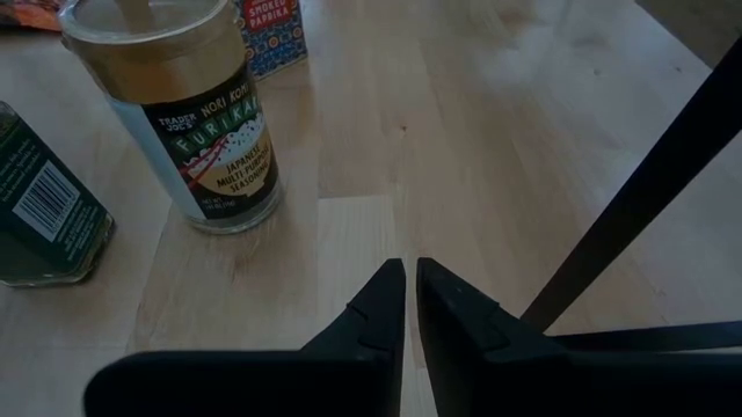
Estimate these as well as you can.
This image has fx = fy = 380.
Name the horizontal side of the tan-lidded jar at 158,48, as seen in the picture, where the gripper is.
right

From the gripper's fingertips, is the green-lidded jar at 58,225 farther than 14 in away in a straight line?
No

Does the lid at 114,22 fall outside a 11 in radius around the gripper's fingertips?
No

Image-space vertical direction needed to move the green-lidded jar at 58,225 onto the tan-lidded jar at 158,48: up or down?
up

